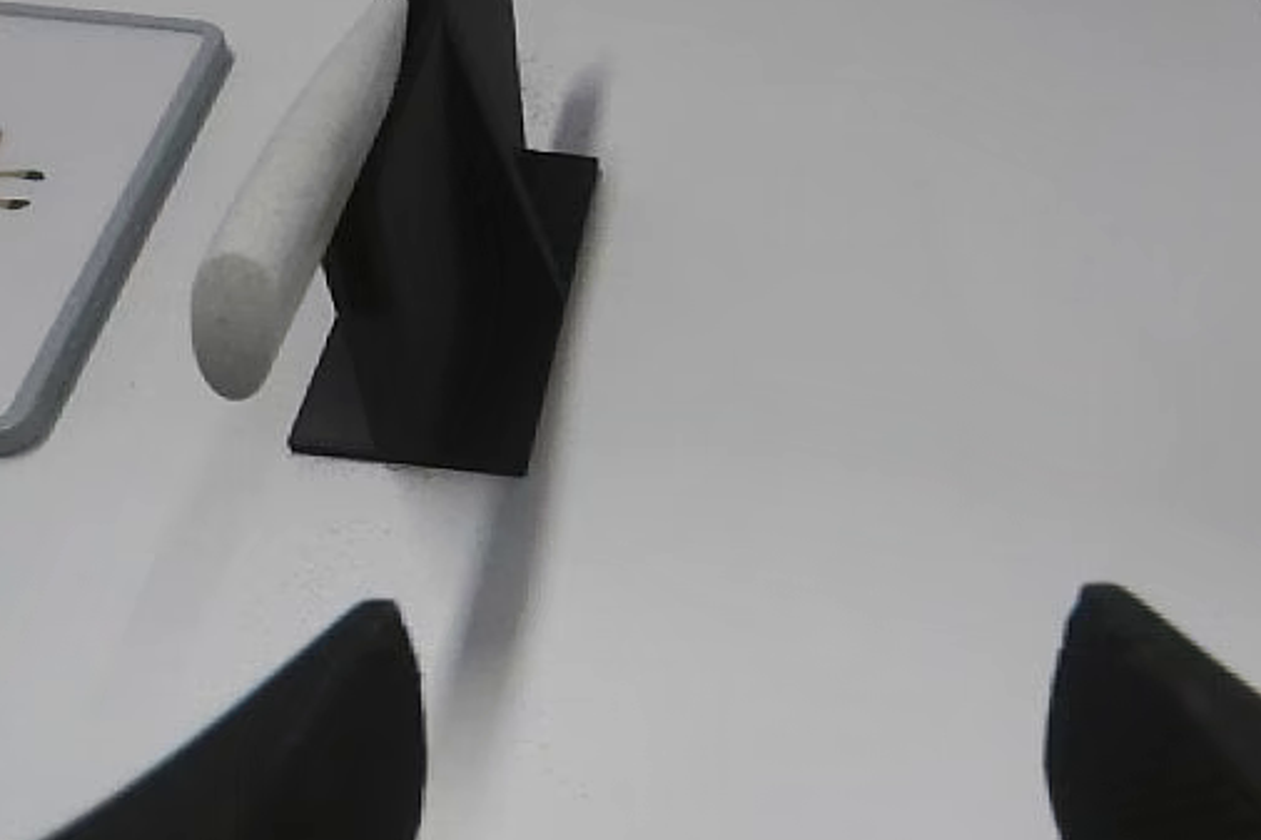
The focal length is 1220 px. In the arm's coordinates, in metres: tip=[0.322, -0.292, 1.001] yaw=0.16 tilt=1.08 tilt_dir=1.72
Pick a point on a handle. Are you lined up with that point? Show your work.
Handle: pixel (295, 208)
Where the gripper would land if lowered vertically: below the image
Offset right in the image ≈ -0.095 m
Offset up in the image ≈ 0.154 m
Image right, in the arm's axes = (cos(yaw), sin(yaw)) = (cos(0.16), sin(0.16)) = (0.987, 0.159)
Image up, in the arm's axes = (-sin(yaw), cos(yaw)) = (-0.159, 0.987)
Move = offset right * image right + offset up * image up = -0.095 * (0.987, 0.159) + 0.154 * (-0.159, 0.987) = (-0.118, 0.137) m
New position = tip + move = (0.322, -0.292) + (-0.118, 0.137) = (0.204, -0.155) m
Length of the move = sqrt((-0.118)^2 + 0.137^2) = 0.181 m
Lined up (within 0.02 m)? 0.181 >= 0.02, so no
